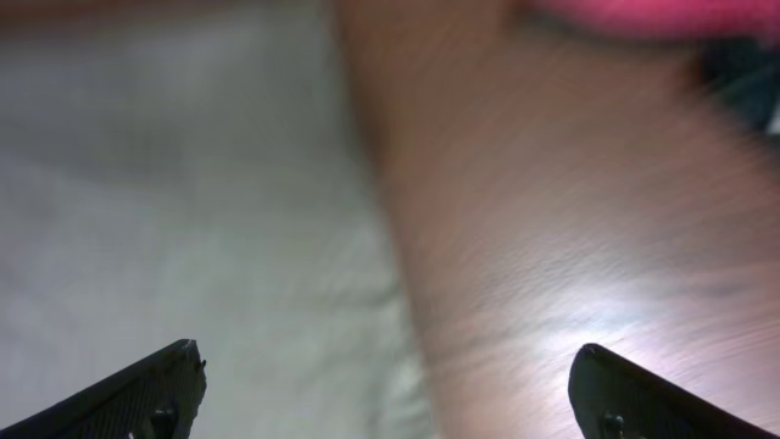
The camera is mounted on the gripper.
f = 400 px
<question>Does the red cloth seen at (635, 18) sit on the left-hand side of the gripper in this picture? True or false?</question>
<answer>False.</answer>
<question>Would the gripper still be short of the red cloth after advancing 0.04 metres in the direction it points? True or false?</question>
<answer>True.</answer>
<question>In the gripper frame, how far must I translate up or down so I'm aligned with the red cloth in metres? Number only. Use signs: + is down.</question>
<answer>-0.078</answer>
